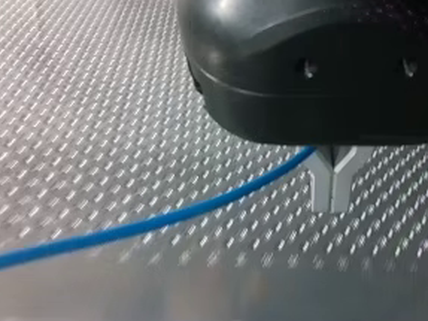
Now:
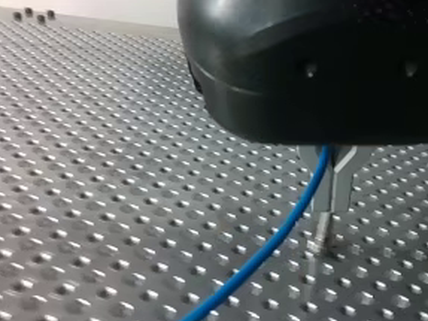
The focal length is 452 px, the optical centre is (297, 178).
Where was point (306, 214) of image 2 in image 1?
hidden
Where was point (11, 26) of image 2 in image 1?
out of view
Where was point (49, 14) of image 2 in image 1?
out of view
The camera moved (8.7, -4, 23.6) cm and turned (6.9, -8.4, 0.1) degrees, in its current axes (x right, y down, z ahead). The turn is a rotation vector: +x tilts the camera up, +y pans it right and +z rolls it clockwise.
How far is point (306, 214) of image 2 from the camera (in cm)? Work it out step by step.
Same point in image 1: hidden, so can't triangulate
Depth by eye ≈ 30.2 cm
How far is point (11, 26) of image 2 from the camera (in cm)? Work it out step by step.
Same point in image 1: out of view, so can't triangulate
Depth by eye ≈ 55.8 cm
